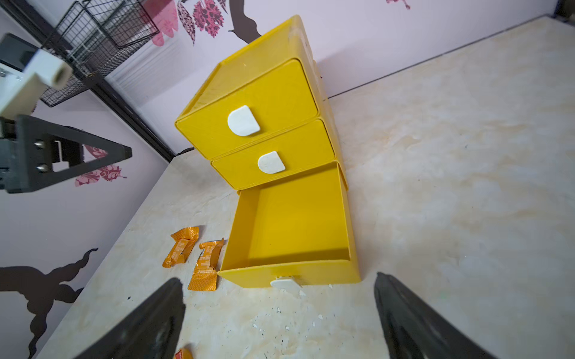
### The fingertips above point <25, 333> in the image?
Yes.

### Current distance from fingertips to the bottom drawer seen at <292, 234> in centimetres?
Around 25.6 cm, I'd say.

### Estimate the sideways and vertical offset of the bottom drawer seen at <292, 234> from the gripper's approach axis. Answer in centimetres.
The gripper should go 1.8 cm right and 15.5 cm down.

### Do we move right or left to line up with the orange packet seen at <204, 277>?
left

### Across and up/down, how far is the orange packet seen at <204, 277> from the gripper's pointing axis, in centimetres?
You'd move 14.2 cm left and 23.8 cm down.

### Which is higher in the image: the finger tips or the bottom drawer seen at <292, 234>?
In the image, the bottom drawer seen at <292, 234> appears higher than the finger tips.

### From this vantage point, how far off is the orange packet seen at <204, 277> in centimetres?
That's 37.1 cm.

